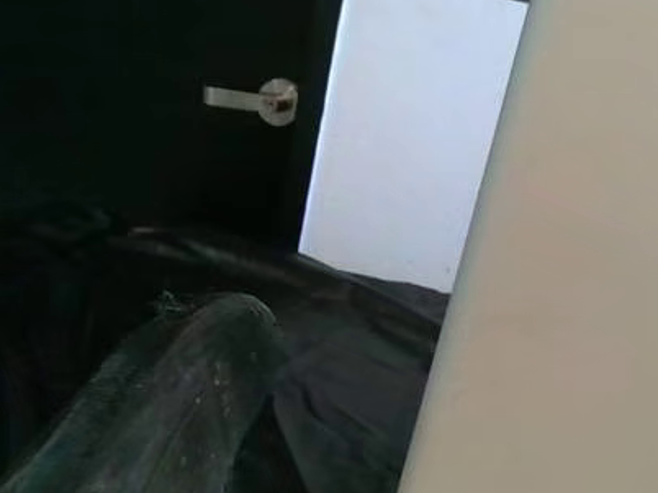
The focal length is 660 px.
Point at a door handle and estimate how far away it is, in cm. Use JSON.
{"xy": [275, 100], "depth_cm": 87.1}
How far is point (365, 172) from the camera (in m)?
0.826
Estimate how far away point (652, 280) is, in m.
0.078
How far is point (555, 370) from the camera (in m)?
0.083
